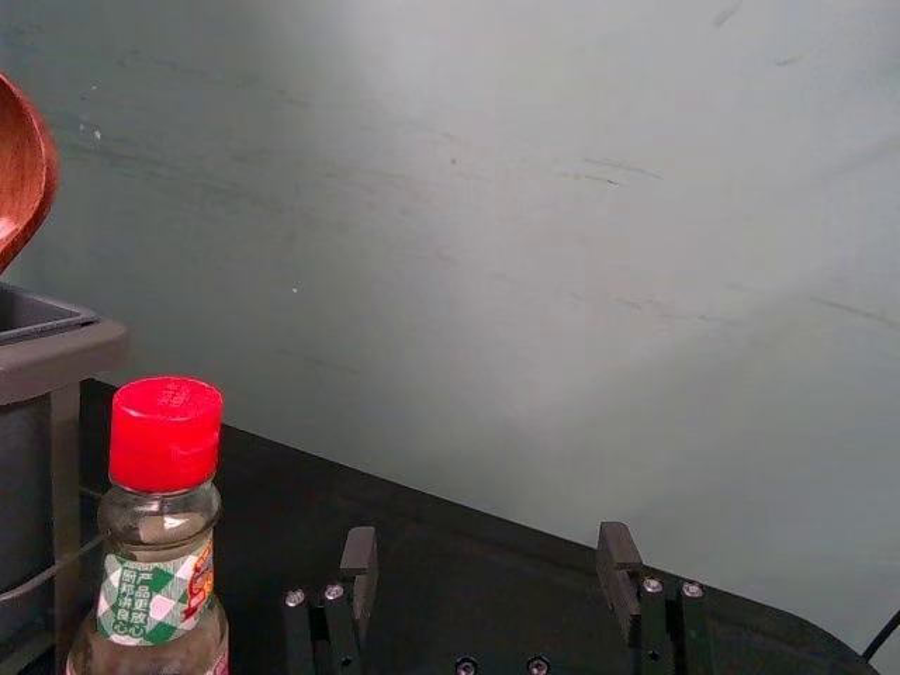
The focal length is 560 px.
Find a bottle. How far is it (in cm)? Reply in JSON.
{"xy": [158, 622], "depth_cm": 16.6}
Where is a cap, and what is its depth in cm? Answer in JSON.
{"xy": [166, 418], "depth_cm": 15.0}
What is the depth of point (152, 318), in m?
0.803
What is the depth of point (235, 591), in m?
0.301
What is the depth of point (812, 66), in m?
0.548
